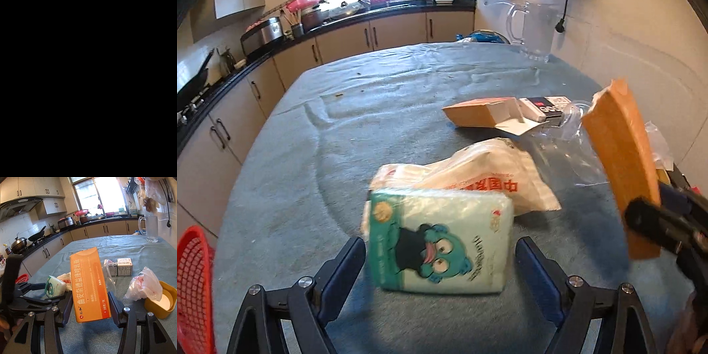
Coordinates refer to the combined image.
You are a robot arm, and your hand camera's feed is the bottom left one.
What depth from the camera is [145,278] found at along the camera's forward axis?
0.339 feet

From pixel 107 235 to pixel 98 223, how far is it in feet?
0.882

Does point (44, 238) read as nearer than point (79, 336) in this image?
No

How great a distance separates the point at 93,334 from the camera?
0.107m

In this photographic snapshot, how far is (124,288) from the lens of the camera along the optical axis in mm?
177

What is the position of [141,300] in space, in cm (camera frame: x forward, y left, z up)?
(13.5, -11.0, -7.1)

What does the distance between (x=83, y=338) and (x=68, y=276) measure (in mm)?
148

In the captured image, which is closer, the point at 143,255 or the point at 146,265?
the point at 146,265

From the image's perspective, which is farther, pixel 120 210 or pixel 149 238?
pixel 120 210

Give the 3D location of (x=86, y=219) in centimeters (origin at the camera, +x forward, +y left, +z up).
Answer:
(167.8, 4.4, 102.5)

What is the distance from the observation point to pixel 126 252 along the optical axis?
1.028 feet

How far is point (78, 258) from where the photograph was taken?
0.130 meters

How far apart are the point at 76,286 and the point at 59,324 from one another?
5.8 cm

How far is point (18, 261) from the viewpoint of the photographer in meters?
0.097

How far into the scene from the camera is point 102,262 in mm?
291

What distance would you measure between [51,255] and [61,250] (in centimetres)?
74.5

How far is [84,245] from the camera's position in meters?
0.507

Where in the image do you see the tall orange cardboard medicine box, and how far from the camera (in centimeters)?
[90, 286], 10.7 centimeters
